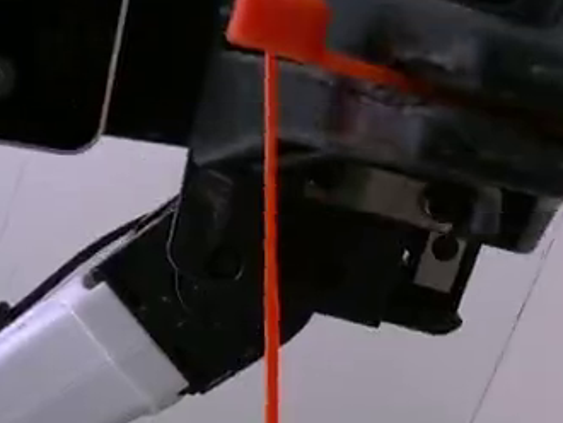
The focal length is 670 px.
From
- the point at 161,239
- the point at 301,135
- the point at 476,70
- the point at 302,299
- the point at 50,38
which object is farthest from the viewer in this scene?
the point at 161,239

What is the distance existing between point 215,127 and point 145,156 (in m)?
0.652

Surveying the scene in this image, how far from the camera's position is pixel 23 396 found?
0.237 meters

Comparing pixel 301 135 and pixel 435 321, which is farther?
pixel 435 321

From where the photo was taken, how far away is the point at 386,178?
118 millimetres

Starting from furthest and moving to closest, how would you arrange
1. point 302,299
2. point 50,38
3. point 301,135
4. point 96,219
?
point 96,219 → point 302,299 → point 50,38 → point 301,135

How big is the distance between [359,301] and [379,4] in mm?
88

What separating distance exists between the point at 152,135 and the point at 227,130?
0.136 ft

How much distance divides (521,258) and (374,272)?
2.173ft

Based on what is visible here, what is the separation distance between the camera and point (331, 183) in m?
0.118

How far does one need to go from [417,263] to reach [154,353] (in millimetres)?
111

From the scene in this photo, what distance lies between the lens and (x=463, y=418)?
768 millimetres

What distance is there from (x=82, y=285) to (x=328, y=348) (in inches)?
22.27

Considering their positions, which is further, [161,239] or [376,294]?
[161,239]

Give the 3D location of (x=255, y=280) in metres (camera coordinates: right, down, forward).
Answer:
(-0.005, 0.014, 0.133)

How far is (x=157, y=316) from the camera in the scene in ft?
0.721

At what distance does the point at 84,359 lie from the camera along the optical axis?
22.9 cm

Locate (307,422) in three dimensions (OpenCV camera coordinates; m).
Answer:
(0.031, 0.249, 0.772)

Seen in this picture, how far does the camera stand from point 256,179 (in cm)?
12.4

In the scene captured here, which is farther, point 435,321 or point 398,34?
point 435,321

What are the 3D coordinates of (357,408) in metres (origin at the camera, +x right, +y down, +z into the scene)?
(0.089, 0.231, 0.770)

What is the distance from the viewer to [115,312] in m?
0.222

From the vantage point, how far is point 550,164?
0.055 m
